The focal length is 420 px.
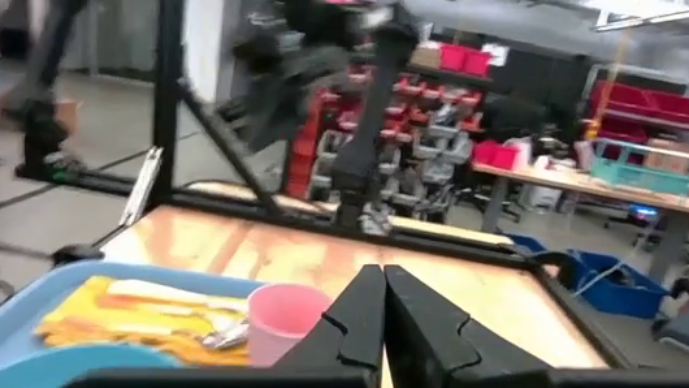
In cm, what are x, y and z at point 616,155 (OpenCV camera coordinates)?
(157.3, -22.0, 244.6)

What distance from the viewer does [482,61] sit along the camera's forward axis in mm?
2108

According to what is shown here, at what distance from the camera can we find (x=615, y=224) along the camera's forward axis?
12.509ft

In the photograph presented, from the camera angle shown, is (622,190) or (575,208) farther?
(575,208)

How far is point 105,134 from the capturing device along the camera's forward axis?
3.70 meters

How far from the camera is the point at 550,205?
12.330ft

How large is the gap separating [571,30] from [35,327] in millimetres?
5260

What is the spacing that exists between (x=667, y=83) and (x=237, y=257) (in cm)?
508.7

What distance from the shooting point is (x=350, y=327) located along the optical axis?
69 millimetres

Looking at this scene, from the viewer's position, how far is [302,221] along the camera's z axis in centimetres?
77.8

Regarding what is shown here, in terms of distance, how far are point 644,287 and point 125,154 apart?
3703 millimetres

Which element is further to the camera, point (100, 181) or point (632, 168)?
point (632, 168)

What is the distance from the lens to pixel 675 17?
4.20m

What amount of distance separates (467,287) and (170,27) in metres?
0.64

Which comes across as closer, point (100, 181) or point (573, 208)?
point (100, 181)

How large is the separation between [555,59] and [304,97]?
12.899ft

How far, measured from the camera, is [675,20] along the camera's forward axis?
4.21 m

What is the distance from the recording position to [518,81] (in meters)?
3.77

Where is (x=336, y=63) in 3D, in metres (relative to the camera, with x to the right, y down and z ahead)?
(-0.009, -0.140, 0.456)

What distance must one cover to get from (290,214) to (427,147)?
1.56m

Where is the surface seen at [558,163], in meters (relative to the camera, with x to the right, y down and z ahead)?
(1.272, -0.180, 2.520)

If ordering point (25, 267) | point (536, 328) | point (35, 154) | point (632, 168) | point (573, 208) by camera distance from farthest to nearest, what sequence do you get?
point (573, 208) → point (632, 168) → point (25, 267) → point (35, 154) → point (536, 328)

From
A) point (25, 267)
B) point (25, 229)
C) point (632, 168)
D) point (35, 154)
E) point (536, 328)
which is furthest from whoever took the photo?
point (632, 168)
